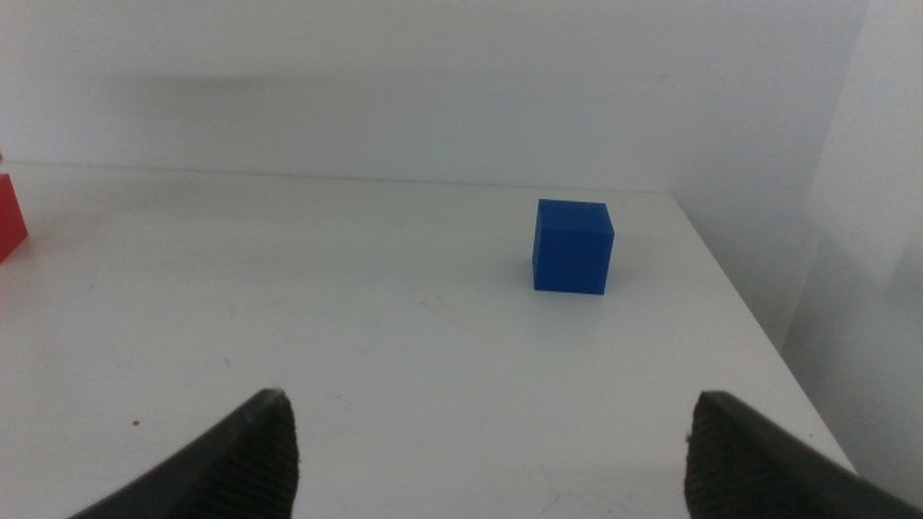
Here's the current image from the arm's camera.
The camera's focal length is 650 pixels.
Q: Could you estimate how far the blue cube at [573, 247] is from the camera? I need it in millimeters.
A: 450 millimeters
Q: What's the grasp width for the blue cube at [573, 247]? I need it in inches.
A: 2.0 inches
